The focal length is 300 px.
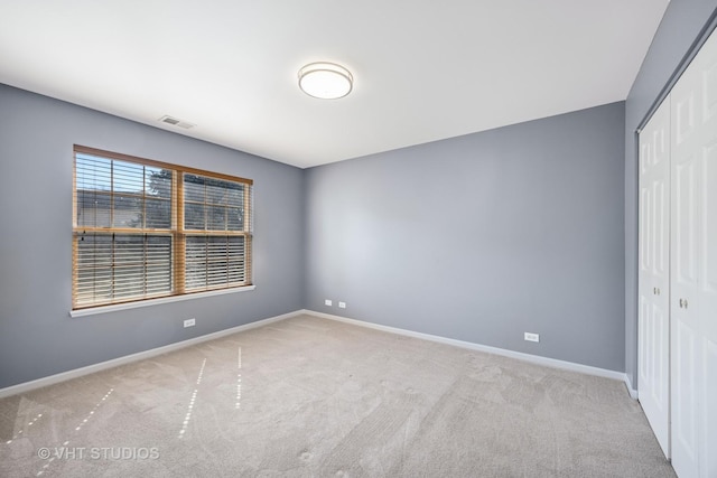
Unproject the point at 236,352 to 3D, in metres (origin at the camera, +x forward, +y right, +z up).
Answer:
(3.60, -1.47, -1.37)

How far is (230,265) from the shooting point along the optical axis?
14.4 feet

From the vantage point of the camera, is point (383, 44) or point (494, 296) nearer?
point (383, 44)

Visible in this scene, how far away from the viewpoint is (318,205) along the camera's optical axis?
17.3 feet

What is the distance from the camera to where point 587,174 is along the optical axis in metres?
3.02

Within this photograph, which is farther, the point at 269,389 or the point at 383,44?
the point at 269,389

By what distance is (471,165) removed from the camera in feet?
12.2

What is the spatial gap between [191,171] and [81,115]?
1139 mm

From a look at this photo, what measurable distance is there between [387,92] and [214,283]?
3379 millimetres

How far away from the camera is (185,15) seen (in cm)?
178

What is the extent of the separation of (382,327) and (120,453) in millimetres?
3218

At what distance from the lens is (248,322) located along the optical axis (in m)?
4.53

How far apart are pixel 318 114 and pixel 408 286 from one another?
255 cm

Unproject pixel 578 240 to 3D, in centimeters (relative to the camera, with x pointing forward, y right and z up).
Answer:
(306, 227, -1)

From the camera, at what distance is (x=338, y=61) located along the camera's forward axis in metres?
2.23

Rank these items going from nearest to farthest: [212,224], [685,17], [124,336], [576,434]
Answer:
[685,17], [576,434], [124,336], [212,224]

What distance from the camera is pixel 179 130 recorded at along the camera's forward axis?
143 inches

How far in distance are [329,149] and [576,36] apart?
3046 mm

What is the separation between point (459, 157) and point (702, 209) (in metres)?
2.56

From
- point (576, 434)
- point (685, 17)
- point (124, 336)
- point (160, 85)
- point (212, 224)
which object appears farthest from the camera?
point (212, 224)

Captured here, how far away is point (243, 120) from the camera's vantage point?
10.9 feet

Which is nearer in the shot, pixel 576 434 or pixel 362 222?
pixel 576 434

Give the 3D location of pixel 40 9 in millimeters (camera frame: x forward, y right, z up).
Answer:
(1728, -1848, 1336)
